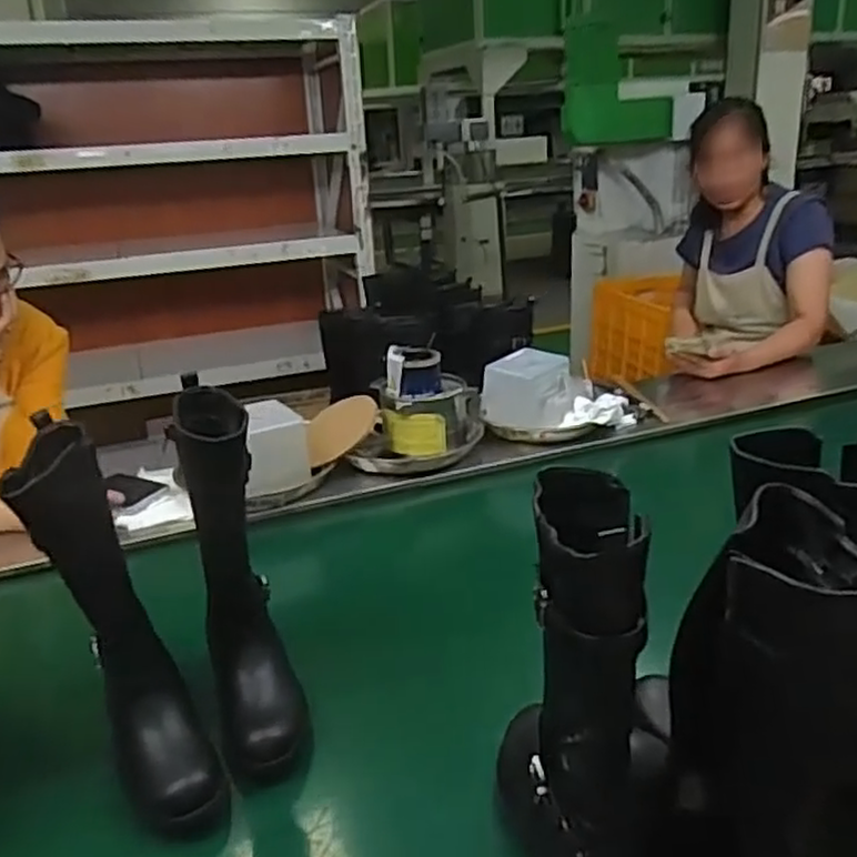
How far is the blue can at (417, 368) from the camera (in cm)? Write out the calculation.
Endpoints: (385, 371), (441, 371)
Actual span ≈ 9.0 cm
Span in the image = 441 − 385 = 56 px
Focal length ≈ 780 px
Depth = focal length × actual span ÷ span in the image = 780 × 9.0 ÷ 56 = 125.4 cm
